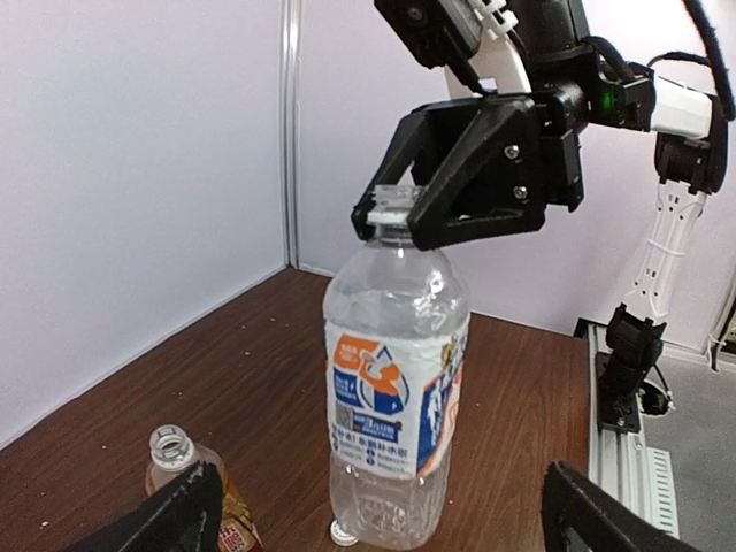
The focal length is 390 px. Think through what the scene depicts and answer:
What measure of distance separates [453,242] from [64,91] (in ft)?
1.905

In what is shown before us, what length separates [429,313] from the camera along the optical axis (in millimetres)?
149

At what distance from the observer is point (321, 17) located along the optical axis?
71.3cm

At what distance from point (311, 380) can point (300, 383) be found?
18 millimetres

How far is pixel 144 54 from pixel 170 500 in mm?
675

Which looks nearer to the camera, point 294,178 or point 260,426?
point 260,426

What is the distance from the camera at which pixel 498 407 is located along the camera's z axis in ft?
1.689

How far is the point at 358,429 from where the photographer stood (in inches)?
6.48

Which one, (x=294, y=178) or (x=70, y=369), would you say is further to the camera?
(x=294, y=178)

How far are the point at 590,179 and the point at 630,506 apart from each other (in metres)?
0.554

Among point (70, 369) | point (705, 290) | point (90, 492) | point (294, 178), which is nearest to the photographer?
point (90, 492)

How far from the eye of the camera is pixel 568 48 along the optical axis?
0.198 metres

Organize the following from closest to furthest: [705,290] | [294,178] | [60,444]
[60,444] < [705,290] < [294,178]

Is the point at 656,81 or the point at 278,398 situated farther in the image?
the point at 278,398

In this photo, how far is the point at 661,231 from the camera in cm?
41.1

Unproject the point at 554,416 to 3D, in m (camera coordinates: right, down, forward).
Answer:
(0.254, 0.185, 0.493)

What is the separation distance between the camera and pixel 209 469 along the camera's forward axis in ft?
0.280

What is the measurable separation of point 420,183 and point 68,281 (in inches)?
21.58

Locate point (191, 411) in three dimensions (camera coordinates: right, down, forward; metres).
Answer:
(-0.260, 0.173, 0.479)

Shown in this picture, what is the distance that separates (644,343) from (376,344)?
1.555ft

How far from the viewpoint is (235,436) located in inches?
17.59

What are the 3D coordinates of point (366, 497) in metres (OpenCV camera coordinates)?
(-0.006, 0.105, 0.175)

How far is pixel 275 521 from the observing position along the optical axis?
1.130ft
